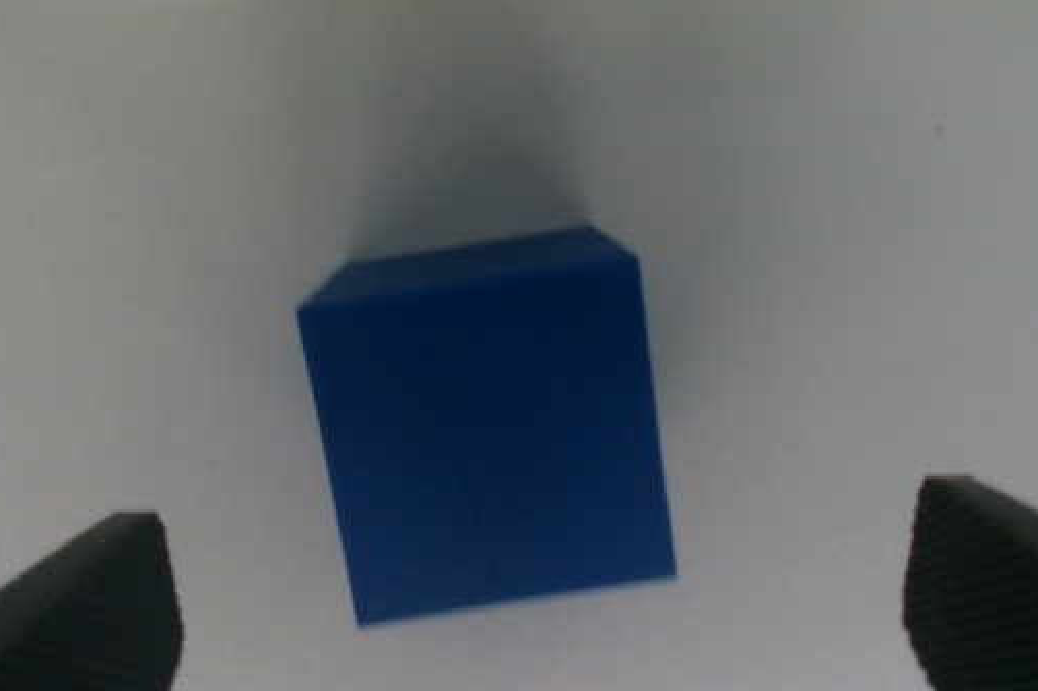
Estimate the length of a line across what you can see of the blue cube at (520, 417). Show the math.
Physical span ≈ 4.9 cm
Endpoints: (324, 449), (652, 397)
Span in the image = √((652 - 324)² + (449 - 397)²) = 332 px
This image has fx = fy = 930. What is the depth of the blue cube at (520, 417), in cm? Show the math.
Distance from the camera = focal length × physical span / span in the image = 930 × 4.9 / 332 = 13.7 cm
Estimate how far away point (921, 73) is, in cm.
17.6
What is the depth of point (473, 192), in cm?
17.6
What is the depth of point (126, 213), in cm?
17.7
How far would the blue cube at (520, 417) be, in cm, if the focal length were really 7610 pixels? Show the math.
Distance from the camera = focal length × physical span / span in the image = 7610 × 4.9 / 332 = 112.3 cm
